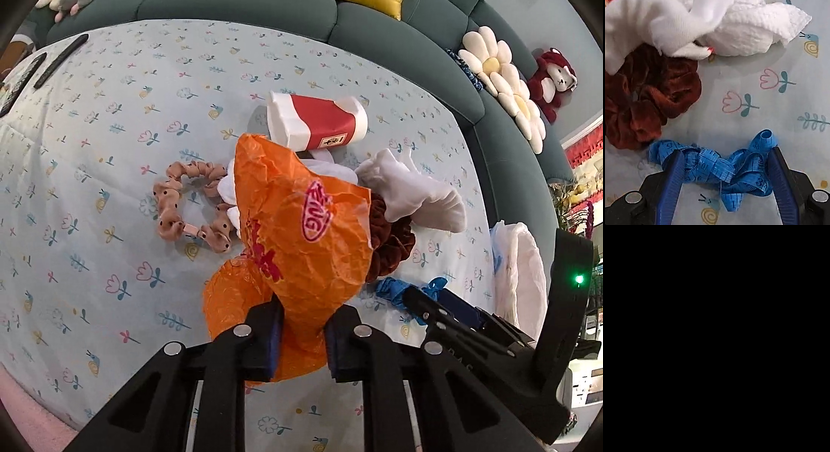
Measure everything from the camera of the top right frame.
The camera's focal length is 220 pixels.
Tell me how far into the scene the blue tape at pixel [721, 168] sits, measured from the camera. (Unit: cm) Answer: The blue tape at pixel [721, 168] sits about 11.5 centimeters away.
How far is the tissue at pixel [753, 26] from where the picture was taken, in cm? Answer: I'd say 12.6 centimeters.
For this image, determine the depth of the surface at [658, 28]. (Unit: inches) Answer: Estimated at 3.3 inches.
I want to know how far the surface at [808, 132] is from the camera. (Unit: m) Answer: The surface at [808, 132] sits about 0.130 meters away.
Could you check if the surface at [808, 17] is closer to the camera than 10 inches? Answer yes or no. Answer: Yes
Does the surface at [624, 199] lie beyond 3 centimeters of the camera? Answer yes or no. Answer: Yes
